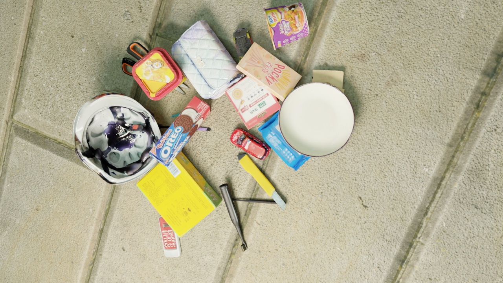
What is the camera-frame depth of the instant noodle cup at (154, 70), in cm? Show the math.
Edge pixels: (141, 56), (168, 93)
Real size across the line of sight ≈ 12.7 cm
Size in pixels = √((168 − 141)² + (93 − 56)²) = 46 px
Focal length ≈ 360 px
Distance = focal length × real size ÷ size in pixels = 360 × 12.7 ÷ 46 = 99.4 cm
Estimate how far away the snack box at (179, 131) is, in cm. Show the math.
Edge pixels: (205, 102), (157, 160)
Real size across the line of sight ≈ 21.2 cm
Size in pixels = √((205 − 157)² + (160 − 102)²) = 75 px
Distance = focal length × real size ÷ size in pixels = 360 × 21.2 ÷ 75 = 101.8 cm
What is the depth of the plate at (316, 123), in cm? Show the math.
Edge pixels: (278, 119), (354, 119)
Real size across the line of sight ≈ 19.5 cm
Size in pixels = 354 − 278 = 76 px
Distance = focal length × real size ÷ size in pixels = 360 × 19.5 ÷ 76 = 92.4 cm
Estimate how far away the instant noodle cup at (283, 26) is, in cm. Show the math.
Edge pixels: (265, 8), (276, 49)
Real size across the line of sight ≈ 10.9 cm
Size in pixels = √((276 − 265)² + (49 − 8)²) = 42 px
Distance = focal length × real size ÷ size in pixels = 360 × 10.9 ÷ 42 = 93.4 cm
